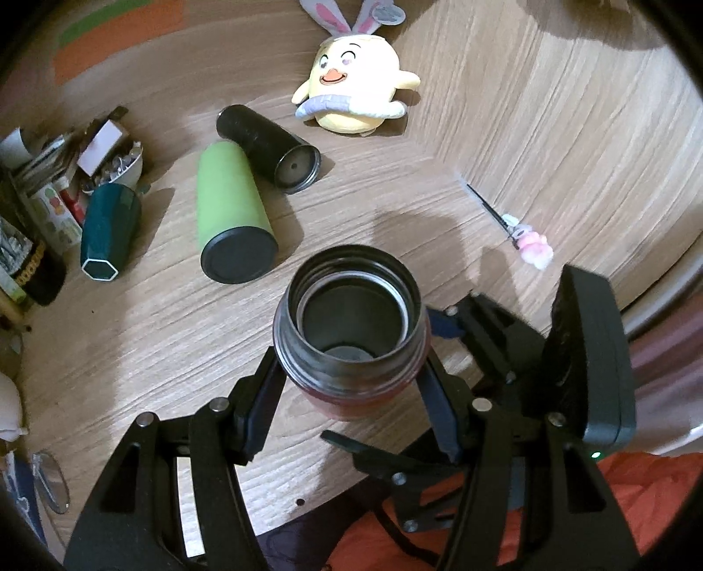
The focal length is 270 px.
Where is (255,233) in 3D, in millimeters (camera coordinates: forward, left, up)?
(194, 74, 39)

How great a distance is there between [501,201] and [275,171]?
30.3 cm

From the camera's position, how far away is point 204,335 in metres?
0.20

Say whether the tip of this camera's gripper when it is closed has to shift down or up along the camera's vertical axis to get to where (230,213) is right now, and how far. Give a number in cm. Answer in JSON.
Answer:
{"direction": "up", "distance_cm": 9.1}

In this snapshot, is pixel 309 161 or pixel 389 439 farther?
pixel 309 161

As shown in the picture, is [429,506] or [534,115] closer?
[429,506]

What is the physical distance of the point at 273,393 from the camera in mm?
93

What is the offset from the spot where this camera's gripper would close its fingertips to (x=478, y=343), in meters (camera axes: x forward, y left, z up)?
(0.030, -0.083, -0.004)

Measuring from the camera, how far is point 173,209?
0.885 feet

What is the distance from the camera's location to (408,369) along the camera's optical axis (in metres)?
0.09

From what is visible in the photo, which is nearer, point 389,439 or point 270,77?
point 389,439

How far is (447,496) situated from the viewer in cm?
10.0

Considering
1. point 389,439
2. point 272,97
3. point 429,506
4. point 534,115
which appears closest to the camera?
point 429,506

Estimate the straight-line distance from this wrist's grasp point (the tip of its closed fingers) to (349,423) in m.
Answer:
0.08

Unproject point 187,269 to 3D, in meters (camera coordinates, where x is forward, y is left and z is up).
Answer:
(0.229, 0.160, 0.015)

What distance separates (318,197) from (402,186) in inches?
4.49

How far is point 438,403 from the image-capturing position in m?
0.08

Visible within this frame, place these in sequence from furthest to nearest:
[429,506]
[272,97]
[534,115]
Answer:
1. [272,97]
2. [534,115]
3. [429,506]

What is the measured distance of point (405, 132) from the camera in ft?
1.37

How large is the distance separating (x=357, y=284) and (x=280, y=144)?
0.774 feet

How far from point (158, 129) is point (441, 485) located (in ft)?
1.72

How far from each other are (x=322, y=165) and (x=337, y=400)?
32.9cm

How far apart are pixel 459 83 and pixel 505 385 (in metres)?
0.38

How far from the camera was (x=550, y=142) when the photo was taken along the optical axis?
224mm

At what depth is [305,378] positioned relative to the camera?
0.09m

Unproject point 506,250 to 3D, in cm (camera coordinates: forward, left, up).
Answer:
(29.8, -19.6, 4.3)

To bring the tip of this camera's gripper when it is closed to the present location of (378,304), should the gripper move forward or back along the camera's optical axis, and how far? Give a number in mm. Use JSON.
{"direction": "back", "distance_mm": 20}
